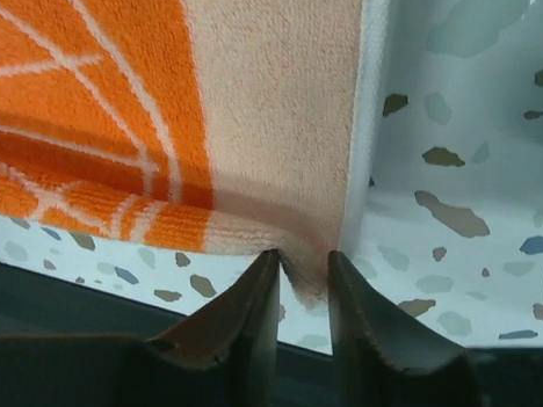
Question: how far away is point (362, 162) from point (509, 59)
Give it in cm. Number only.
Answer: 5.0

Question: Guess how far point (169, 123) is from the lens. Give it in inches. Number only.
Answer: 6.0

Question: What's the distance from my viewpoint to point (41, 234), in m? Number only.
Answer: 0.266

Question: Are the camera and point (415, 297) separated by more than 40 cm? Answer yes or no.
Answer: No

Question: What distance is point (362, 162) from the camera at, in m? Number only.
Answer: 0.142

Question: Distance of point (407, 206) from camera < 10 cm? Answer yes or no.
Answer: No

